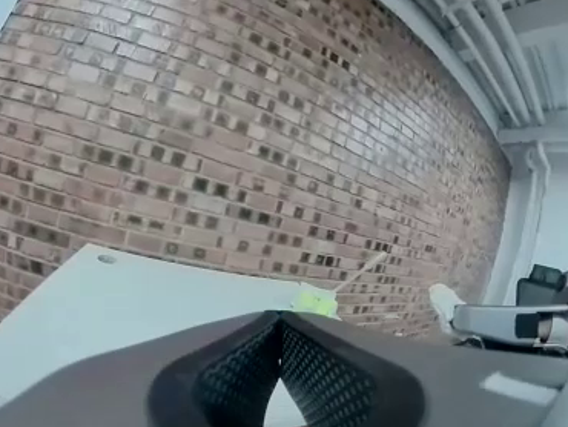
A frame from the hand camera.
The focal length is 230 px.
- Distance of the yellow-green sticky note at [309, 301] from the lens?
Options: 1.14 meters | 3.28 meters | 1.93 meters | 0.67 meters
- 0.67 meters
